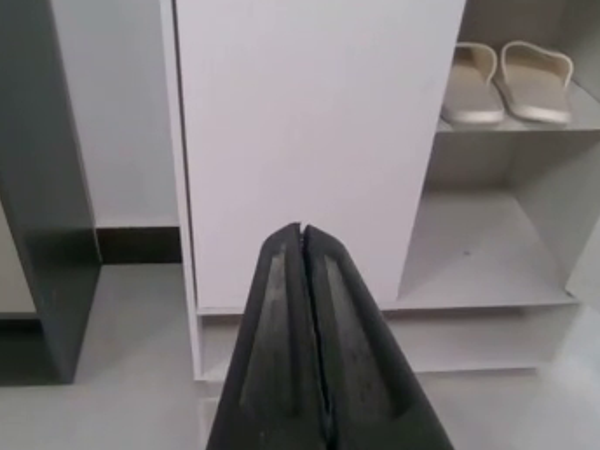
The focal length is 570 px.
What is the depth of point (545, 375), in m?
0.71
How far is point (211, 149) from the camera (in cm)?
49.2
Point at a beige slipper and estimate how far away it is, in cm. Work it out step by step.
Position in the image: (534, 68)
Endpoints: (496, 77), (567, 85)
Size in the image = √((567 - 496)² + (85 - 77)²) = 71 px
Real size ≈ 7.3 cm
Distance = focal length · real size / size in the image = 570 · 7.3 / 71 = 58.6 cm
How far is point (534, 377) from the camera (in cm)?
71.3
